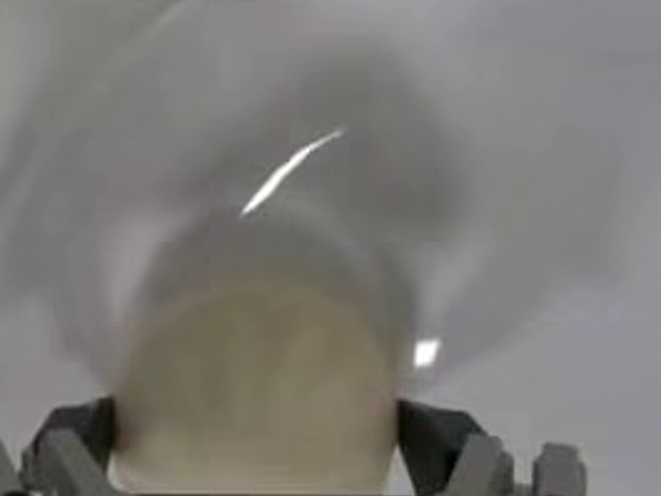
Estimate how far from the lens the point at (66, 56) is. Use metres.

0.232 metres

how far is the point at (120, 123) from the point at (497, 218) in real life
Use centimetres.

11.1 centimetres

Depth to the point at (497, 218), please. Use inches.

9.7 inches

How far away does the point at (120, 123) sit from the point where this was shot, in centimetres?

21.5 centimetres

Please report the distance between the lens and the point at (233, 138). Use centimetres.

22.8 centimetres

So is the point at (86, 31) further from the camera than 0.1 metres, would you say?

yes

